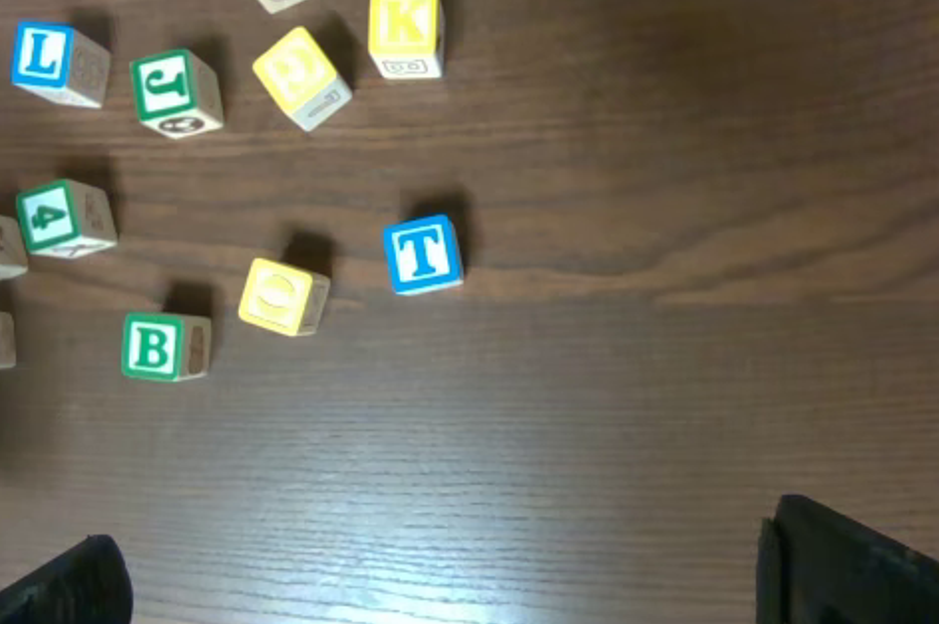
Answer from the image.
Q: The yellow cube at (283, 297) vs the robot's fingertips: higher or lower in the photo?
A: In the photo, the yellow cube at (283, 297) appears higher than the robot's fingertips.
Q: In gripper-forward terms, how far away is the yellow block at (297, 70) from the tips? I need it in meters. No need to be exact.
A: 0.24 meters.
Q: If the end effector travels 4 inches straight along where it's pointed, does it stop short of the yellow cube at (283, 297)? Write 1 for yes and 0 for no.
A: 1
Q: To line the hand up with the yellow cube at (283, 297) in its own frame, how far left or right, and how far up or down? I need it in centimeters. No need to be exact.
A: To center the yellow cube at (283, 297) on the tool axis, the gripper moves 7 centimeters to the left and 4 centimeters down.
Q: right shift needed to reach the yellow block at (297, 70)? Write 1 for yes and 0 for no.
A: 0
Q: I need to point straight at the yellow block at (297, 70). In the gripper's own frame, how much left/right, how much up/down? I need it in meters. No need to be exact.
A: It's 0.06 meters to the left and 0.06 meters up in the gripper's frame.
